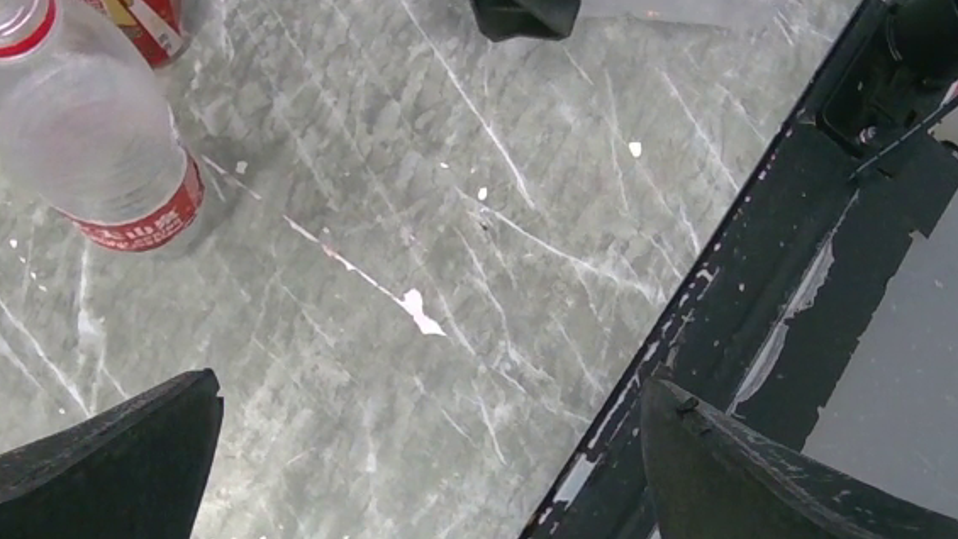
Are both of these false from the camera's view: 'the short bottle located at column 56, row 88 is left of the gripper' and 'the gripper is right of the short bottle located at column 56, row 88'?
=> No.
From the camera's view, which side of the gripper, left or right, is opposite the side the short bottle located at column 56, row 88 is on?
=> Right.
